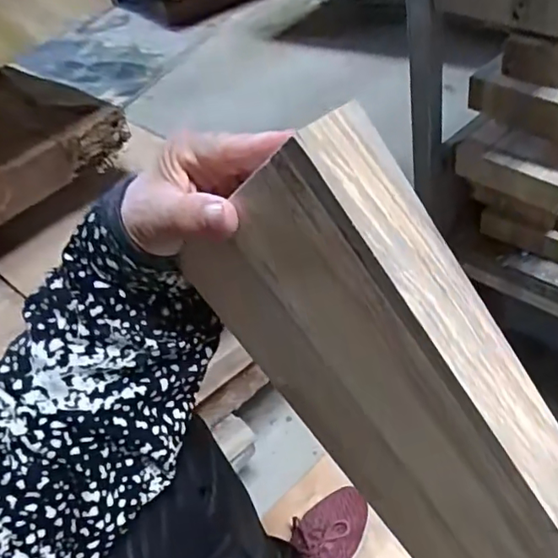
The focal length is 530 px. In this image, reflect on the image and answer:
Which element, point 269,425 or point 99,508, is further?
point 269,425

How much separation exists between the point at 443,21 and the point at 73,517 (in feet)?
2.109

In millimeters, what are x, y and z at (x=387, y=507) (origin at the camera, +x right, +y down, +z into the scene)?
(65, 139, 297)

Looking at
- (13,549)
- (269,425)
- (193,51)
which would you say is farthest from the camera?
(193,51)

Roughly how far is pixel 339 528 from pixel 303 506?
0.097 metres

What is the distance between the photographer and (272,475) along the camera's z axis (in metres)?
0.794

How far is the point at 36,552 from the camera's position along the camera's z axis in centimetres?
28.5

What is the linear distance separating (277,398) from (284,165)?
739mm

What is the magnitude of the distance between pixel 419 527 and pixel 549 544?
9.1cm

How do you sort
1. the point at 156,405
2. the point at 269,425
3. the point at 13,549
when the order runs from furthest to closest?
the point at 269,425 > the point at 156,405 > the point at 13,549

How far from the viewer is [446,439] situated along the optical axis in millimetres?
226

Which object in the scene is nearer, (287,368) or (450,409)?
(450,409)

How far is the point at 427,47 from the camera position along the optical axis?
0.689 meters

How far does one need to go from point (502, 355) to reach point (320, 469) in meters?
0.597

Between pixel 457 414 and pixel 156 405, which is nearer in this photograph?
pixel 457 414

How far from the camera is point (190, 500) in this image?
367 millimetres

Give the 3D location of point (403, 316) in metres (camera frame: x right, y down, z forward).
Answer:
(0.049, 0.015, 0.203)

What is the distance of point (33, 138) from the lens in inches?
23.42

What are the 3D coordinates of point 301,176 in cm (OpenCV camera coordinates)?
(1.0, -3.5, 20.0)

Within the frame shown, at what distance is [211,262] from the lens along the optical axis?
269 mm

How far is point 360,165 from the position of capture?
20.2cm

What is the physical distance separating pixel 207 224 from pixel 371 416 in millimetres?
122

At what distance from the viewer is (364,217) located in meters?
0.197
